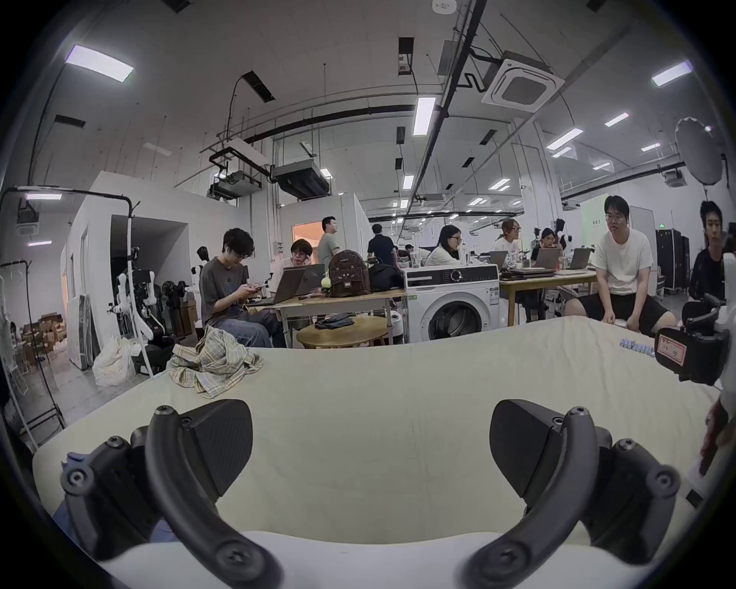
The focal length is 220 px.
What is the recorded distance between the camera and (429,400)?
455 mm

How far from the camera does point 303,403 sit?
0.487 meters

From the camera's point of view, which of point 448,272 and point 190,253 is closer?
point 448,272

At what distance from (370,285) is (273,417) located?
0.976 m

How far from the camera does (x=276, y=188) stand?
18.630ft

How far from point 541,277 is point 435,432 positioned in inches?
52.98

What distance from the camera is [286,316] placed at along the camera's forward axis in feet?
4.965

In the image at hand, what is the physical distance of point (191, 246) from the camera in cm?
359.4

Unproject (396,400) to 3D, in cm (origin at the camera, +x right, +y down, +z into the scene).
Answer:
(6.7, 24.9, 47.6)

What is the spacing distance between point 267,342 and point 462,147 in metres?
8.292

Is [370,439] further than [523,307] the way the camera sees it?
No

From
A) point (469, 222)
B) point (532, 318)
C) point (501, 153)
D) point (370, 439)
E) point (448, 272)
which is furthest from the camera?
point (469, 222)

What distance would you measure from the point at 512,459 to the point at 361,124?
6.937m

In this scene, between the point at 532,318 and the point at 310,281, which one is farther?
the point at 532,318

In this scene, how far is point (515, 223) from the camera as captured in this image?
6.225 feet

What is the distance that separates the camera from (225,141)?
135.49 inches

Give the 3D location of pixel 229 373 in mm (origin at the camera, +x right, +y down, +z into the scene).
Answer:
(-445, 251, 578)

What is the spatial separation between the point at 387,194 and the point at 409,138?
7.177ft

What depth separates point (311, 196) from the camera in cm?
578.4

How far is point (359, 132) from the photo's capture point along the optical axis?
525.1cm

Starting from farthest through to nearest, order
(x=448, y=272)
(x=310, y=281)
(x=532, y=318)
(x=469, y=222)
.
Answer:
(x=469, y=222) > (x=532, y=318) > (x=310, y=281) > (x=448, y=272)

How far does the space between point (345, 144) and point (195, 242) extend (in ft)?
16.411

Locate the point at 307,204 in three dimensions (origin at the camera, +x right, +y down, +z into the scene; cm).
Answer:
(-180.5, -268.5, 592.8)
